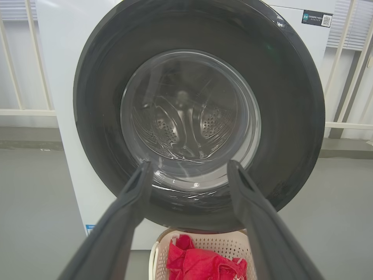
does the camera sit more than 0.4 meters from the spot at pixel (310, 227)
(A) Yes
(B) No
A
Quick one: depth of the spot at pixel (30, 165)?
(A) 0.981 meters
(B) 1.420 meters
A
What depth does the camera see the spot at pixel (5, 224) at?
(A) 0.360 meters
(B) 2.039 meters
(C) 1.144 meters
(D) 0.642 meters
D
